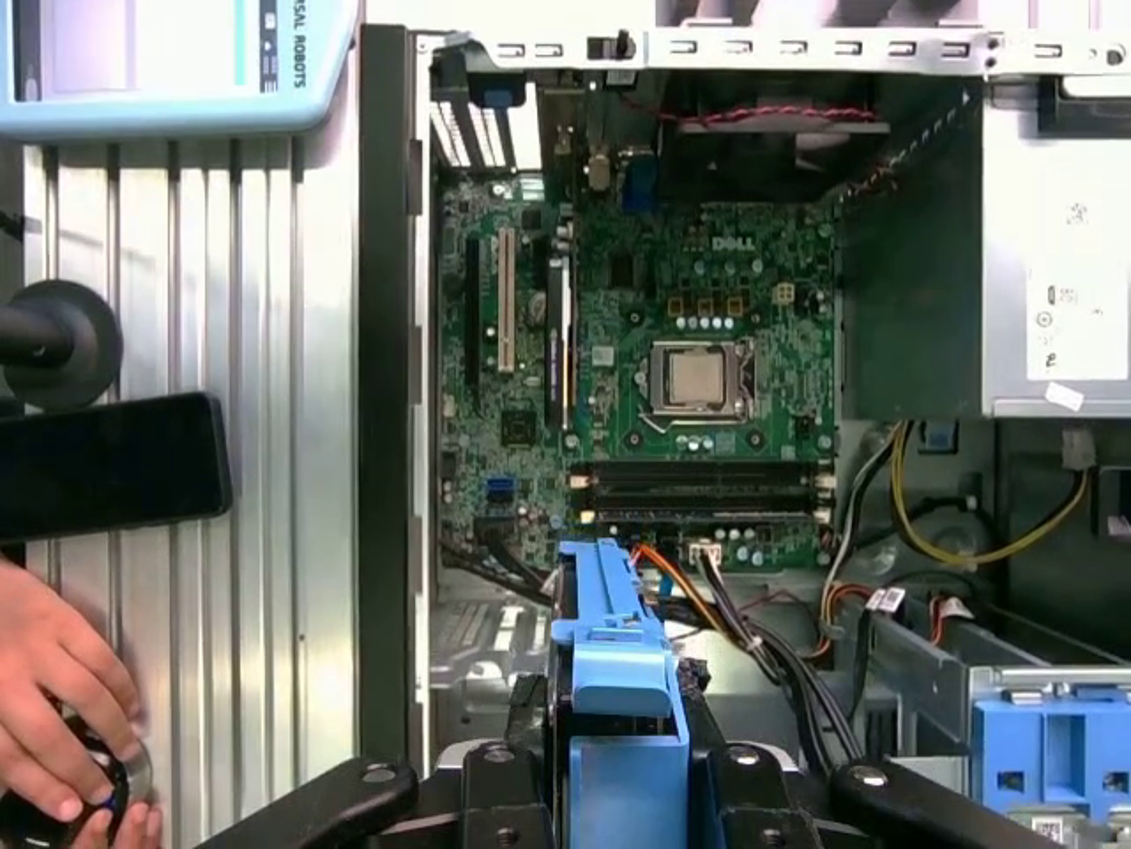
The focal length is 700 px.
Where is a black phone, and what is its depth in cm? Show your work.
Pixel: (131, 464)
Edge pixels: (102, 406), (118, 527)
Apparent size = sqrt((118 - 102)**2 + (527 - 406)**2) = 122 px
True size ~ 7.7 cm
Depth = focal length * true size / apparent size = 700 * 7.7 / 122 = 44.2 cm
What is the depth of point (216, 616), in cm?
44.9
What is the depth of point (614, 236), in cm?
43.1
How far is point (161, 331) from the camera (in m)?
0.447
